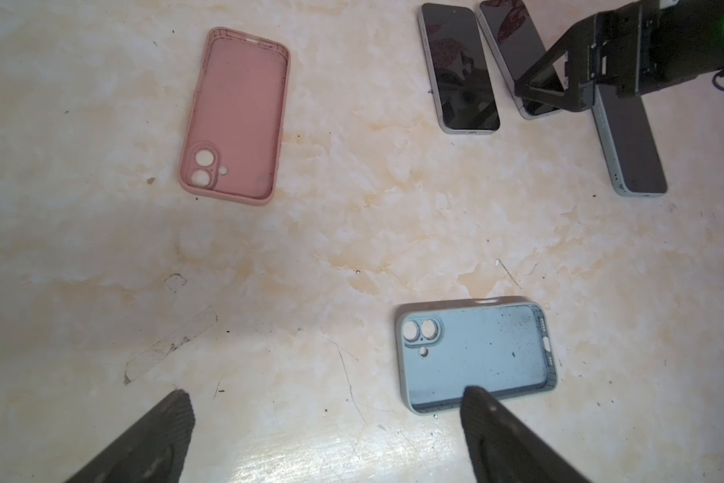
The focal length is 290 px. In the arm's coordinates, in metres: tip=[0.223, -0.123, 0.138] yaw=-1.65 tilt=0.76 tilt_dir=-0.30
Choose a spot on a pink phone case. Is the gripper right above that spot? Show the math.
Pink phone case: at (238, 108)
Going straight down, the gripper lands at: (287, 365)
Offset right in the image: about -0.049 m
Offset up in the image: about 0.199 m
Image right, in the arm's axes = (cos(yaw), sin(yaw)) = (cos(-1.65), sin(-1.65)) = (-0.079, -0.997)
Image up, in the arm's axes = (-sin(yaw), cos(yaw)) = (0.997, -0.079)
Move = offset right * image right + offset up * image up = -0.049 * (-0.079, -0.997) + 0.199 * (0.997, -0.079) = (0.202, 0.033) m
New position = tip + move = (0.223, -0.123) + (0.202, 0.033) = (0.425, -0.090) m
Length of the move = sqrt(0.202^2 + 0.033^2) = 0.205 m
Lined up (within 0.02 m)? 0.205 >= 0.02, so no
